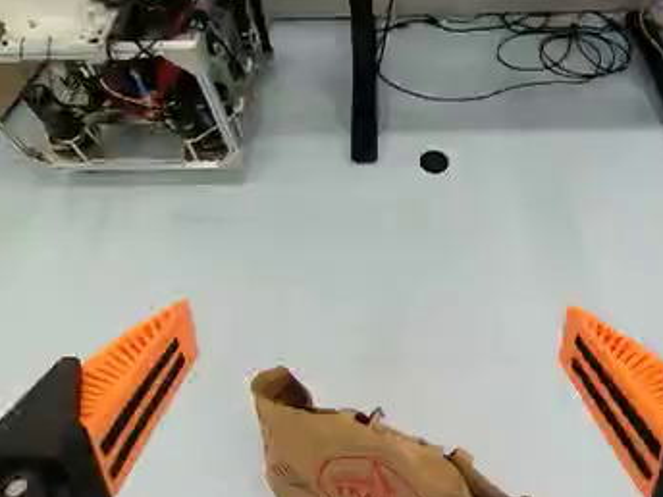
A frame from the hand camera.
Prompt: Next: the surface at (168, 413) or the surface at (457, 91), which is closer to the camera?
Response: The surface at (168, 413).

